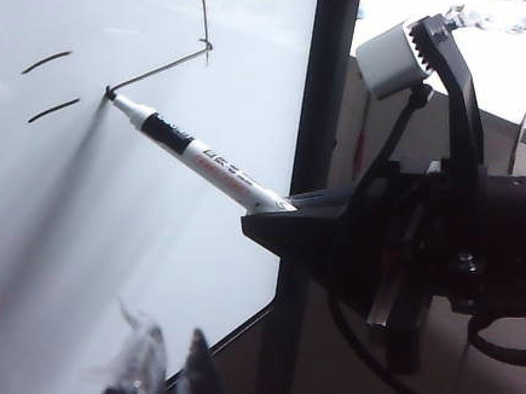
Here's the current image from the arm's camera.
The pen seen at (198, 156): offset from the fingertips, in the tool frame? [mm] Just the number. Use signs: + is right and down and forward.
(-8, 78, 190)
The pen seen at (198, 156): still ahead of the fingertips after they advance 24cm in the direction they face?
no
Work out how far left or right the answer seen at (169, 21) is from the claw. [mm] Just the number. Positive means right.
-27
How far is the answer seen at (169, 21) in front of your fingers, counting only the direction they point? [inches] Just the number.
10.0
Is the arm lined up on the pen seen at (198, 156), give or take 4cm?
no
